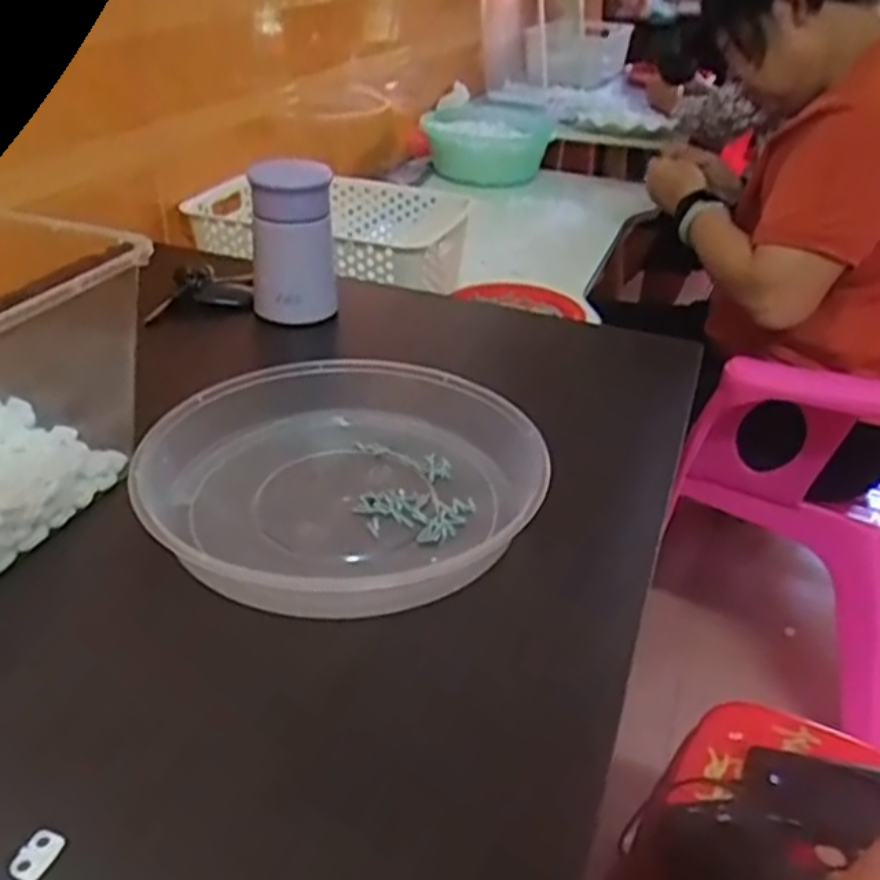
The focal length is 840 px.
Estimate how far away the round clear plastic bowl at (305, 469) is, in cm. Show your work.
Edge pixels: (127, 482), (550, 482)
Actual span ≈ 25.7 cm
Span in the image = 550 - 127 = 423 px
Distance from the camera = focal length * actual span / span in the image = 840 * 25.7 / 423 = 51.0 cm
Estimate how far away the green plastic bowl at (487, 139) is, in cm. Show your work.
Edge pixels: (420, 124), (552, 137)
Actual span ≈ 26.3 cm
Span in the image = sqrt((552 - 420)^2 + (137 - 124)^2) = 133 px
Distance from the camera = focal length * actual span / span in the image = 840 * 26.3 / 133 = 166.1 cm
